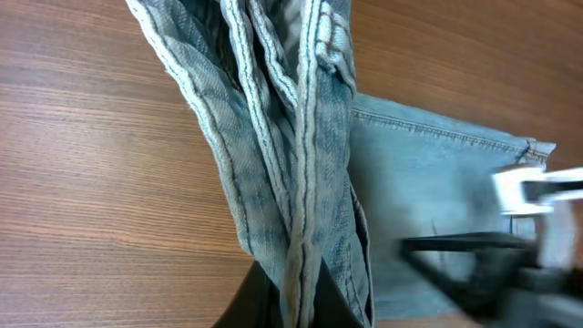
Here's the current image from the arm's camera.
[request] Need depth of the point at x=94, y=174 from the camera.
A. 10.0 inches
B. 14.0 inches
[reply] A. 10.0 inches
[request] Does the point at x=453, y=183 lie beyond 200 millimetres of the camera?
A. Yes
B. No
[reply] A. Yes
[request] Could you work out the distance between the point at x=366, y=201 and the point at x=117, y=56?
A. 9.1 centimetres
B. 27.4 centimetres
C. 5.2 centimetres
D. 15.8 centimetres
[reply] B. 27.4 centimetres
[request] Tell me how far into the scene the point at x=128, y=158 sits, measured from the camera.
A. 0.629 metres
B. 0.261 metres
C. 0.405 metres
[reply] B. 0.261 metres
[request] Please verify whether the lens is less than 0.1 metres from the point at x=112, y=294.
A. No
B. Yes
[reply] A. No
